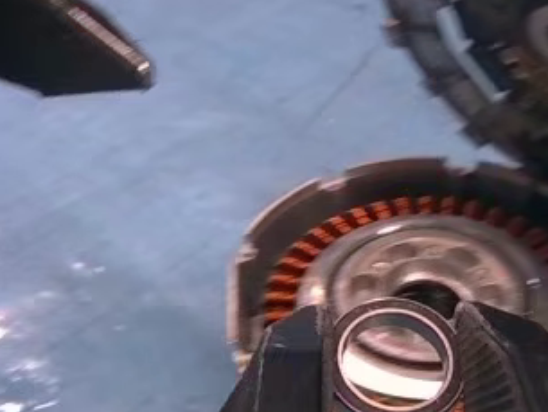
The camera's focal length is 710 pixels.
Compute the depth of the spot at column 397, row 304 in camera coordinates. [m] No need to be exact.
~0.11 metres
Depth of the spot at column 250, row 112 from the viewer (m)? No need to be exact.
~0.29 metres
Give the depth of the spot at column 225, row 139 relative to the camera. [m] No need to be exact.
~0.28 metres
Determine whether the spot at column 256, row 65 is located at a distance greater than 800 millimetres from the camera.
No
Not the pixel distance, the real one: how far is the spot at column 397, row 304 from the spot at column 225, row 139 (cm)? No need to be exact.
~18 centimetres
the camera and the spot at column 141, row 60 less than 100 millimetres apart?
No
